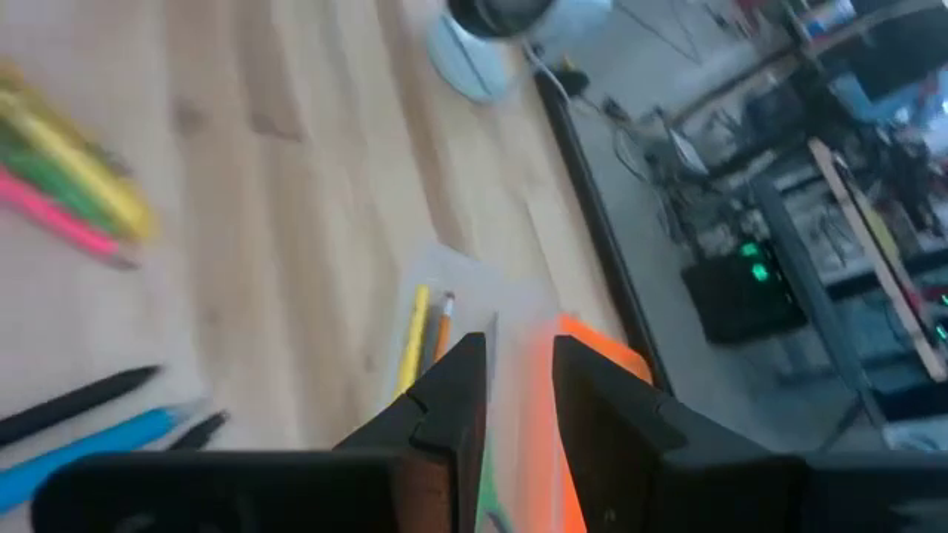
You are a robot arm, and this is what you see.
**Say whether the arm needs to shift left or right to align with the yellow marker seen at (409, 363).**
left

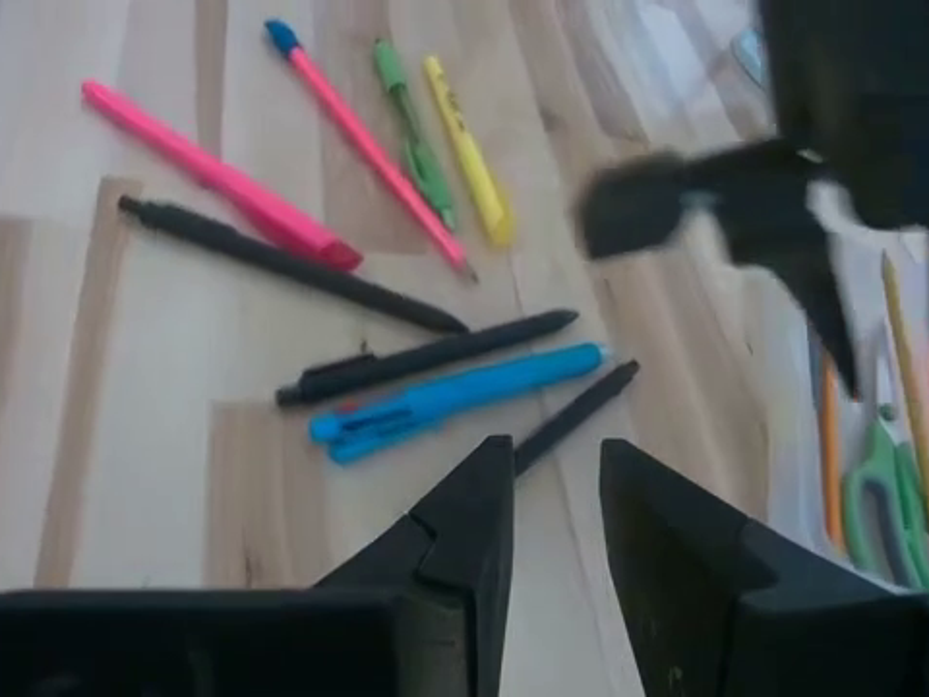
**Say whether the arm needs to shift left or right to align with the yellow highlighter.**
left

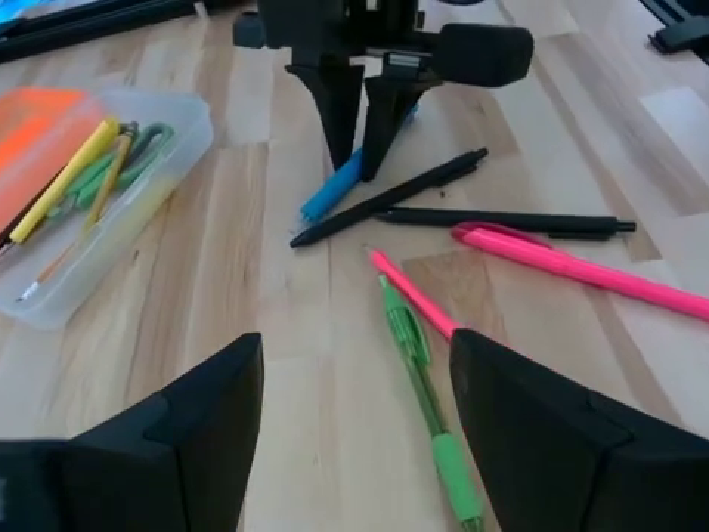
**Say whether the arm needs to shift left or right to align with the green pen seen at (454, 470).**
right

